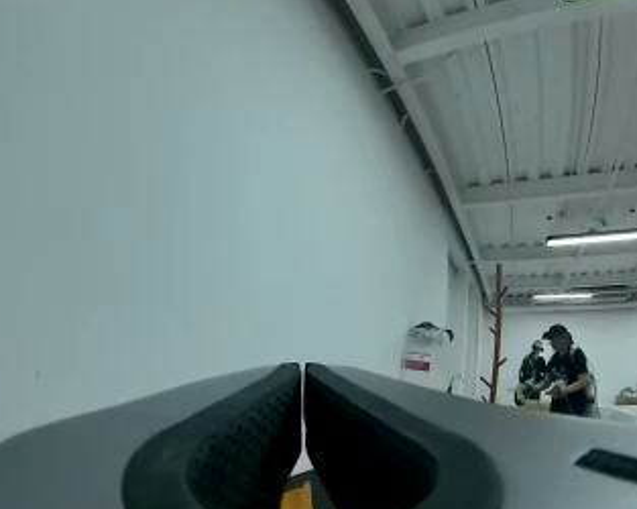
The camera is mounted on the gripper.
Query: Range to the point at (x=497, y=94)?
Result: I'd estimate 1912 millimeters.
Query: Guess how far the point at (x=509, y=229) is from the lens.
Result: 3741 millimeters.
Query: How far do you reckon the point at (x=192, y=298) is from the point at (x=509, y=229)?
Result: The distance is about 4155 millimeters.
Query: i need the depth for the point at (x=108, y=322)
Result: The depth is 557 millimeters.
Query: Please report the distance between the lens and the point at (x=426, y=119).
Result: It's roughly 2059 millimeters from the lens.
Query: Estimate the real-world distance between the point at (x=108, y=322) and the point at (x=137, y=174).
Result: roughly 332 millimeters
